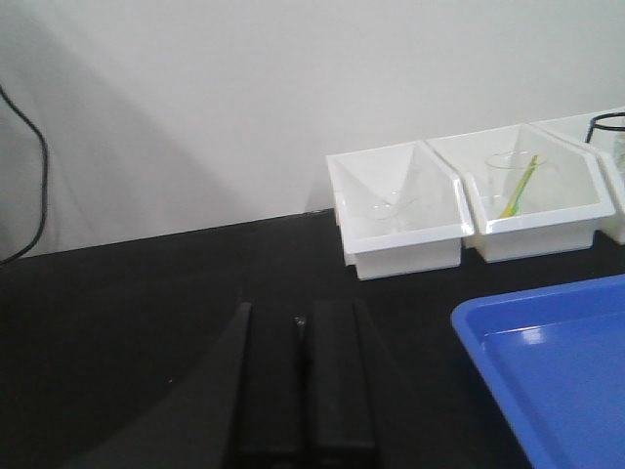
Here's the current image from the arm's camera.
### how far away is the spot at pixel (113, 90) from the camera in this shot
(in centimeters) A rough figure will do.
It's about 79 cm away.

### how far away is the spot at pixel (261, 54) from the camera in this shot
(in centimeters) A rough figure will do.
It's about 76 cm away.

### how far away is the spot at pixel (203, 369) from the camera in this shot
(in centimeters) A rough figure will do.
It's about 9 cm away.

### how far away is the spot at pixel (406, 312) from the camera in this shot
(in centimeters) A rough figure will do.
It's about 54 cm away.

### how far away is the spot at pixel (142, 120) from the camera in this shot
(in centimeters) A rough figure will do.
It's about 80 cm away.

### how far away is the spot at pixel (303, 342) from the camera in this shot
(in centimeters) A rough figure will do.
It's about 10 cm away.

